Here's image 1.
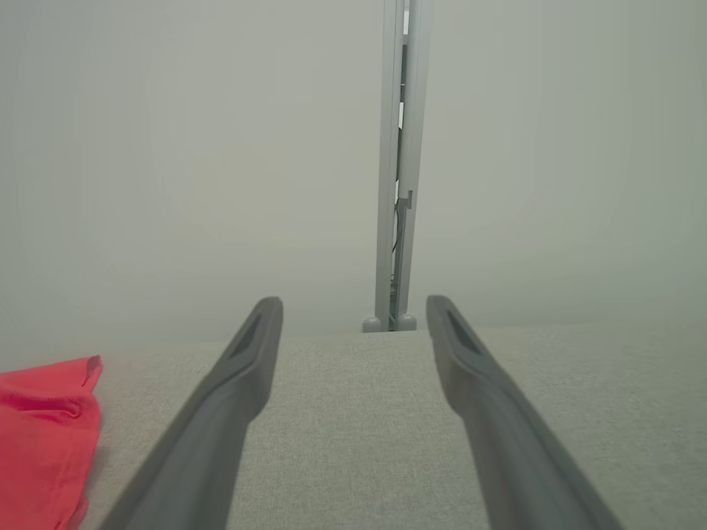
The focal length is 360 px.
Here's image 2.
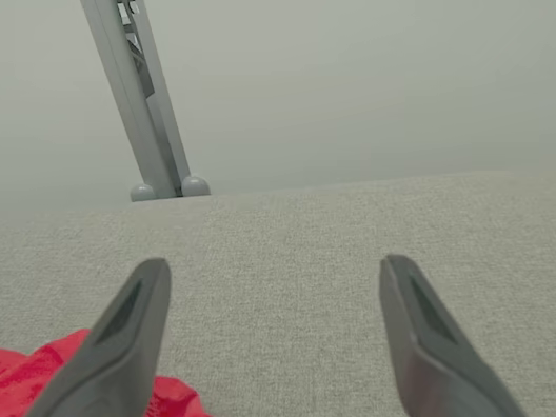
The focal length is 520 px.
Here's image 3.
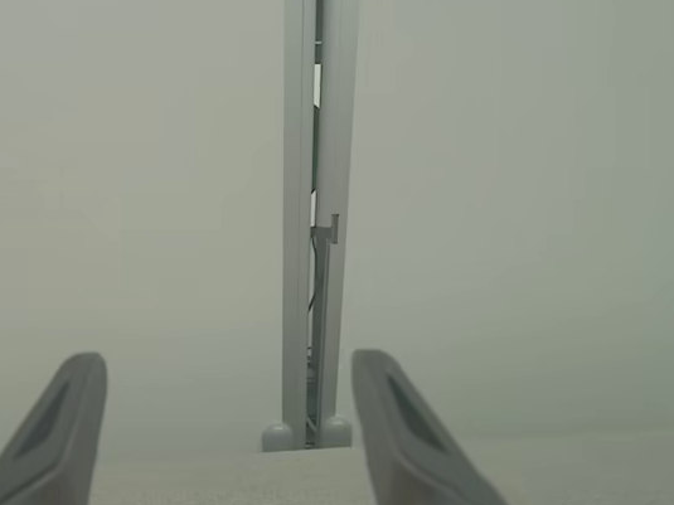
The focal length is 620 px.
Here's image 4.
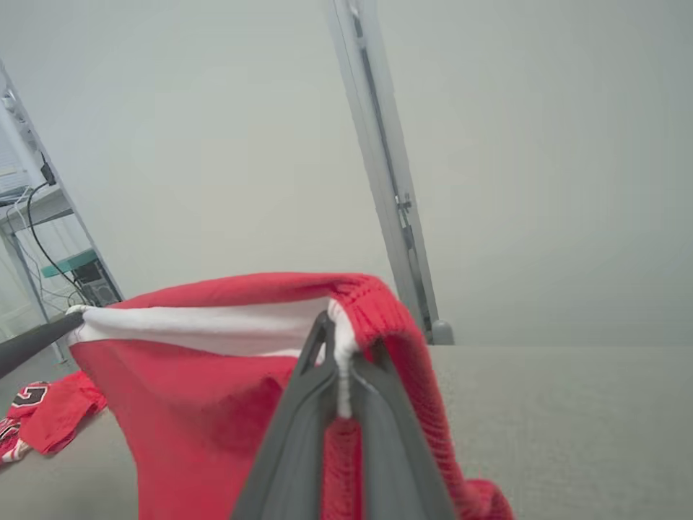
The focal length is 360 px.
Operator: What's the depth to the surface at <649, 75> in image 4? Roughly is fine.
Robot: About 424 mm.
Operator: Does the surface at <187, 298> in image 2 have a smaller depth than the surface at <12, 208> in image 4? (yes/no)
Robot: Yes.
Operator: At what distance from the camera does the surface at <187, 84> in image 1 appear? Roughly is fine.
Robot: About 558 mm.
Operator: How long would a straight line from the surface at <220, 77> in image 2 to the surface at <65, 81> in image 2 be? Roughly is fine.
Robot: About 200 mm.
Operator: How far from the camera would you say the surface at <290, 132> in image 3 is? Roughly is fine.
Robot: About 666 mm.
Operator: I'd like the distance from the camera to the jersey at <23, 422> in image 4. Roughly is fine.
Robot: About 453 mm.
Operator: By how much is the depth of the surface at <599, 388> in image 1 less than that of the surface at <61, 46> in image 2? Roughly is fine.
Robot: 280 mm.
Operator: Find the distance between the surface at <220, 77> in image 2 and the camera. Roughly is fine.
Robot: About 643 mm.
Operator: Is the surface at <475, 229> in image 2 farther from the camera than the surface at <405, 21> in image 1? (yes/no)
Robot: No.
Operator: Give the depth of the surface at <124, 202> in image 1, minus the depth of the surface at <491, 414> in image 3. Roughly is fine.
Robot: -202 mm.
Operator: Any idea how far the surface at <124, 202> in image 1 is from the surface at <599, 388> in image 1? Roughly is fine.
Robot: About 718 mm.
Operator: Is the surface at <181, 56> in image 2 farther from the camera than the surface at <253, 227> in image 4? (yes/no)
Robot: No.
